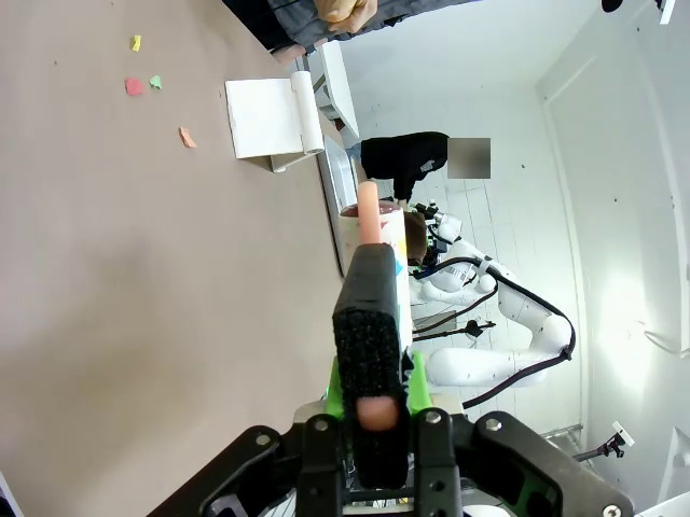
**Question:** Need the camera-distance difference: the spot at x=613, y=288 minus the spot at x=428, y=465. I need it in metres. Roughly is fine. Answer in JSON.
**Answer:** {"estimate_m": 2.9}

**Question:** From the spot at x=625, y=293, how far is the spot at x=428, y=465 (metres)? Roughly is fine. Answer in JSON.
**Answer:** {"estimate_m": 3.5}

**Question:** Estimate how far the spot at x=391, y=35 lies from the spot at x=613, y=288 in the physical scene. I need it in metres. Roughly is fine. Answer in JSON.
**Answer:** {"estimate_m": 2.9}

